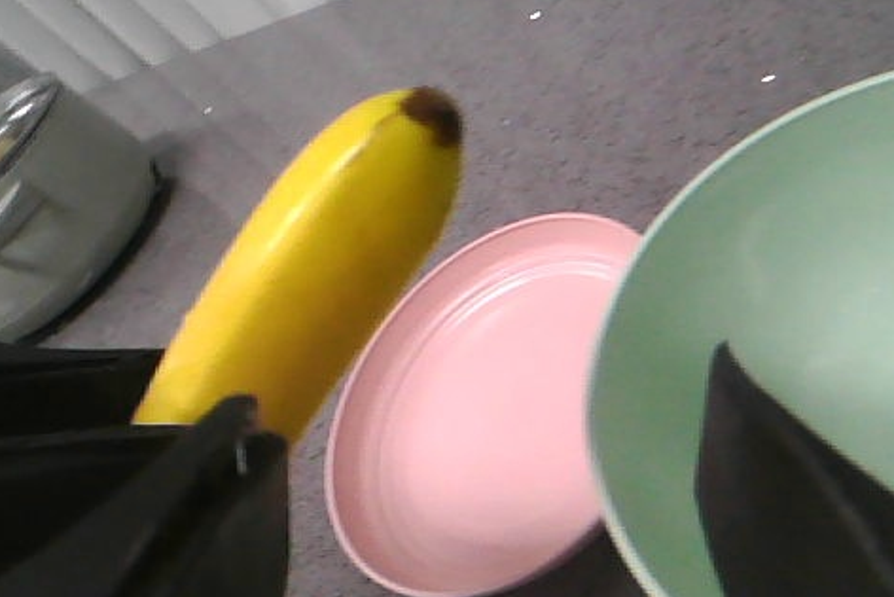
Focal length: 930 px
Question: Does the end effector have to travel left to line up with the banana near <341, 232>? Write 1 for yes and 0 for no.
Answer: 1

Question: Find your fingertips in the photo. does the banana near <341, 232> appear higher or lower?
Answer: higher

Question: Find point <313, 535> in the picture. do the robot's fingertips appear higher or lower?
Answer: higher

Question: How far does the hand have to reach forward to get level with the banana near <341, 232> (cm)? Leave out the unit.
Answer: 9.2

